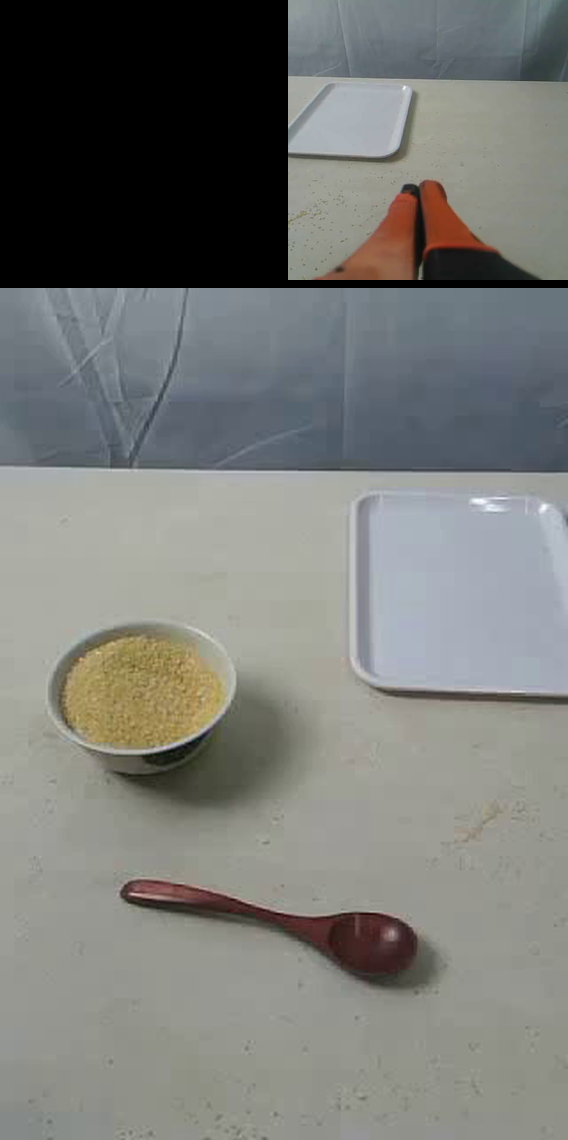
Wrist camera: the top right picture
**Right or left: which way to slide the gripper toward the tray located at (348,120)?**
I'd say left.

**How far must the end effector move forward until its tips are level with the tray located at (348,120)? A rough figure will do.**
Around 39 centimeters to go.

